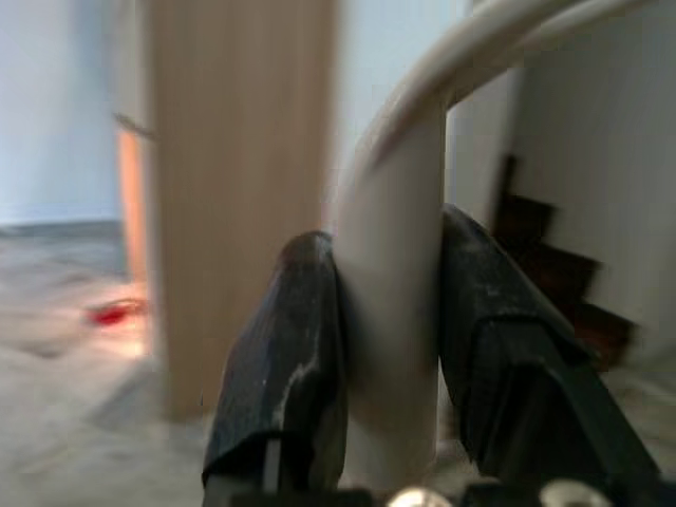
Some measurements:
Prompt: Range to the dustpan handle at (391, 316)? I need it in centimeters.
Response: Roughly 7.4 centimeters.

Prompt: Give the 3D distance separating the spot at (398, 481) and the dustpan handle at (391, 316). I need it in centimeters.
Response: Straight line: 3.7 centimeters.

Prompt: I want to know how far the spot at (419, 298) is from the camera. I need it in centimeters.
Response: About 7.3 centimeters from the camera.

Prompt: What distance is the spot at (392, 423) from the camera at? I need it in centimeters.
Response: Roughly 8.3 centimeters from the viewpoint.

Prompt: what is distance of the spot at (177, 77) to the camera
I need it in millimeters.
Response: 873 millimeters, roughly.

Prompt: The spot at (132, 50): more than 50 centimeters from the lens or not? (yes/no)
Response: yes

